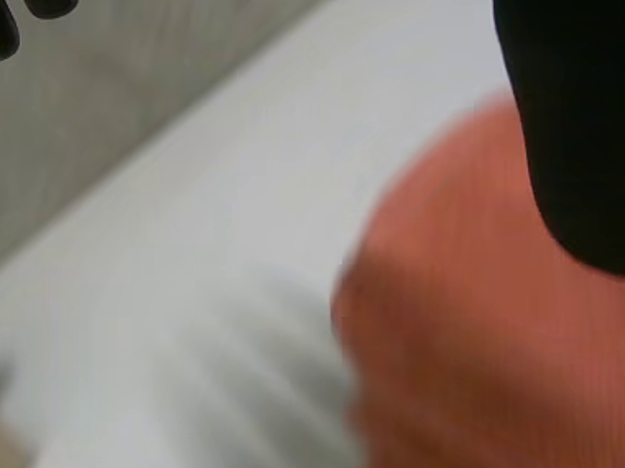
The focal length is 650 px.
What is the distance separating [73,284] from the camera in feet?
1.563

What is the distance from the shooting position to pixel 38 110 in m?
0.629

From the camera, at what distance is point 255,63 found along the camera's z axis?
664mm

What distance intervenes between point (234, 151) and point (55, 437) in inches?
10.04

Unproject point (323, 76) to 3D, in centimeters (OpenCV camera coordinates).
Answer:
(0.8, -13.1, 53.4)

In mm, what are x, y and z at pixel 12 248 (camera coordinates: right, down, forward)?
(-304, 16, 628)

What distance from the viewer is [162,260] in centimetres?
43.4

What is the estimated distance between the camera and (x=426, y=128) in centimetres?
38.9

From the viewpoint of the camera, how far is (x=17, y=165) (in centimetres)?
63.3

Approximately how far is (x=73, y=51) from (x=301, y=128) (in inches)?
12.00

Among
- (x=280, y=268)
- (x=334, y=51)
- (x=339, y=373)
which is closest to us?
(x=339, y=373)

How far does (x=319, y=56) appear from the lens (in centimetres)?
57.4

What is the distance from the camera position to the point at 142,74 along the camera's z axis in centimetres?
67.7

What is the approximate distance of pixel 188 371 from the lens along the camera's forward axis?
331mm

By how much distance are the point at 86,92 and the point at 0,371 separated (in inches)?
12.97

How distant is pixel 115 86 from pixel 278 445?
1.655 ft

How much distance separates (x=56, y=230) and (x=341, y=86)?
0.305m

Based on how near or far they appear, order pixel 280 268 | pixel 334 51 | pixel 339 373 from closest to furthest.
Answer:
pixel 339 373 → pixel 280 268 → pixel 334 51

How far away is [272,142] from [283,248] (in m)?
0.139

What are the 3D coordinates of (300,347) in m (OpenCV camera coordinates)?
(-0.006, 0.053, 0.307)

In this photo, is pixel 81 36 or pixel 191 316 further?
pixel 81 36

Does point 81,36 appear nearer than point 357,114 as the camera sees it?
No

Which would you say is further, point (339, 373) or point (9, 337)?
point (9, 337)
